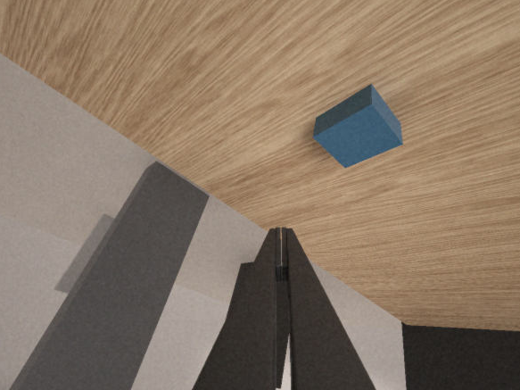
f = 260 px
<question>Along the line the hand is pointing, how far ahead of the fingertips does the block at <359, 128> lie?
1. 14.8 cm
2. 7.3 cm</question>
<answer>2</answer>
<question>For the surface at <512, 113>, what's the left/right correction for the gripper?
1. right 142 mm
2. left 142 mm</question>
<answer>1</answer>
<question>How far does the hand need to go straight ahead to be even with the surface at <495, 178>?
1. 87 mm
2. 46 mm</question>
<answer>1</answer>
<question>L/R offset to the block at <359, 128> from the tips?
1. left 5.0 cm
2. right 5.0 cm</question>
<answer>2</answer>
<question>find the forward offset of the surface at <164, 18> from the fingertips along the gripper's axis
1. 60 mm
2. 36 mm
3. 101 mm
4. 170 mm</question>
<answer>3</answer>
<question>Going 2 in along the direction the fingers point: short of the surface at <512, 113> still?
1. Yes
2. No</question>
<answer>1</answer>
